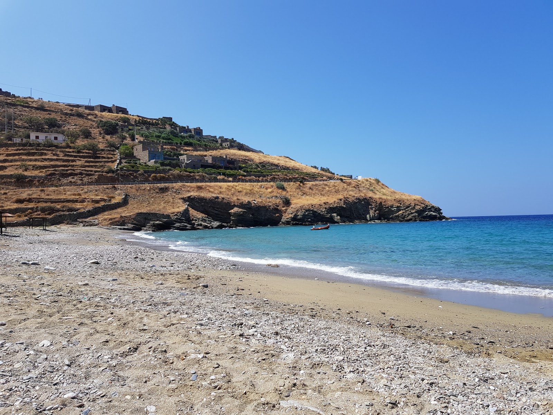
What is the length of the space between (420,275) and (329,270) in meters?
4.08

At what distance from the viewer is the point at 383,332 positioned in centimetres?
734

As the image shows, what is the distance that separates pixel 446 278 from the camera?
14.3m

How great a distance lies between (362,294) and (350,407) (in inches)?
296

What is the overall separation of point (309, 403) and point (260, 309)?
4.58 meters

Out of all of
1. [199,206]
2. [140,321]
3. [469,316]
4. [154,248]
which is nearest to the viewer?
[140,321]

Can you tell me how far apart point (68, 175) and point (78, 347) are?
59.6 metres

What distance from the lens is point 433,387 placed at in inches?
190

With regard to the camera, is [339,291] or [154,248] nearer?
[339,291]

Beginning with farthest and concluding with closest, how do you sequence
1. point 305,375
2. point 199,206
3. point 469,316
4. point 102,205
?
point 199,206
point 102,205
point 469,316
point 305,375

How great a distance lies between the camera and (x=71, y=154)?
216ft

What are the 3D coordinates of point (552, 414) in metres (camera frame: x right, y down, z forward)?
(3.39, 2.54, 4.22)

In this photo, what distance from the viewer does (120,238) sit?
105ft

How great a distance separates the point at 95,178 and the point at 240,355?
59.7 m

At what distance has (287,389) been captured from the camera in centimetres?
459

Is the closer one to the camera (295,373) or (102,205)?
(295,373)

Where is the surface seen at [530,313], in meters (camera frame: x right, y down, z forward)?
(6.81, 2.85, 9.24)

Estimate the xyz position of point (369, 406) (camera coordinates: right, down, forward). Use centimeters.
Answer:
(114, 245, 423)

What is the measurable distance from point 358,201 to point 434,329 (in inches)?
2616

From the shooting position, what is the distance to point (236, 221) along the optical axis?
5803 centimetres

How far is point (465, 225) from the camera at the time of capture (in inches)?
2584

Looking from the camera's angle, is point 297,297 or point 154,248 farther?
point 154,248

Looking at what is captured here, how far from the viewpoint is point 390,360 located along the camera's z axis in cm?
570
